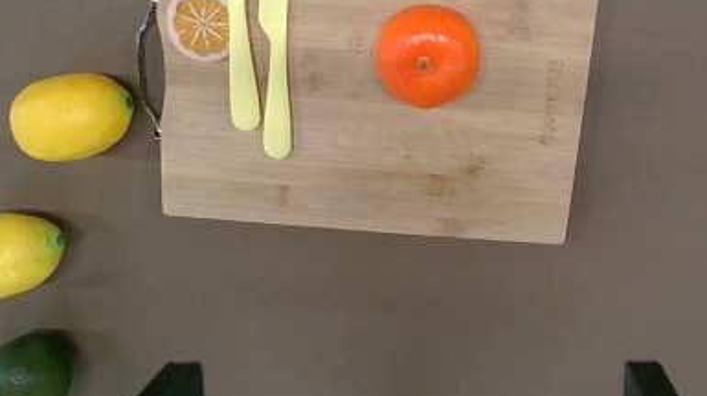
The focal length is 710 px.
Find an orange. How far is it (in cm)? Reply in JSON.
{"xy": [428, 44], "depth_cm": 48.4}
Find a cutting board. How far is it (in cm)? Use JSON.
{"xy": [478, 165], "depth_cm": 57.0}
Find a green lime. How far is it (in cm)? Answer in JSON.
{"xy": [28, 371], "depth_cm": 57.2}
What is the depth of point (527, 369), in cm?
63.1
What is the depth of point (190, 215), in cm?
57.6
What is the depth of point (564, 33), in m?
0.544
